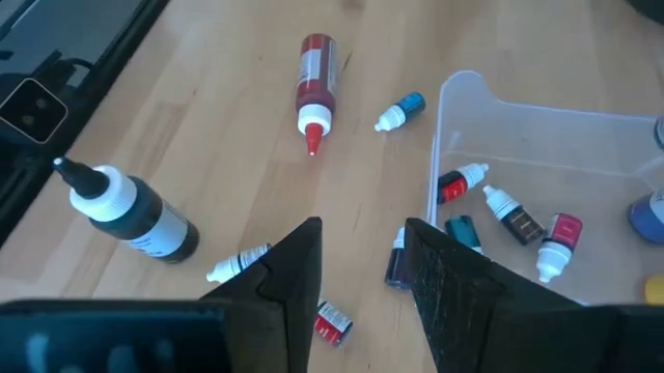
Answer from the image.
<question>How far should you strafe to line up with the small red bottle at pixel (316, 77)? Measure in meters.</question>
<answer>0.023 m left</answer>
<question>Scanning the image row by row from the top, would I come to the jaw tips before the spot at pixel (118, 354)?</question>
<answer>yes</answer>
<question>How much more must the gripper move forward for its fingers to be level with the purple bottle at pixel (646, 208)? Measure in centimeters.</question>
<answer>11.6 cm</answer>
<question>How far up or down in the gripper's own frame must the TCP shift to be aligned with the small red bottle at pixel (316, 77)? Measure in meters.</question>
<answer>0.042 m up</answer>
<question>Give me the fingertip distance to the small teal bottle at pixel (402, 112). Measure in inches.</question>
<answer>7.8 in</answer>
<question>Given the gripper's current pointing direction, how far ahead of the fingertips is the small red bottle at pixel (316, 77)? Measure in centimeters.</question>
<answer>20.3 cm</answer>
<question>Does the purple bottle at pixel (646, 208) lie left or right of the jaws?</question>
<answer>right</answer>
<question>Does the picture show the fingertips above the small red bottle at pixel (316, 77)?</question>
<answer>no</answer>
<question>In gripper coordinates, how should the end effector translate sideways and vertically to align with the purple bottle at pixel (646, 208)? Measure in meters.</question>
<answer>0.208 m right, 0.040 m down</answer>
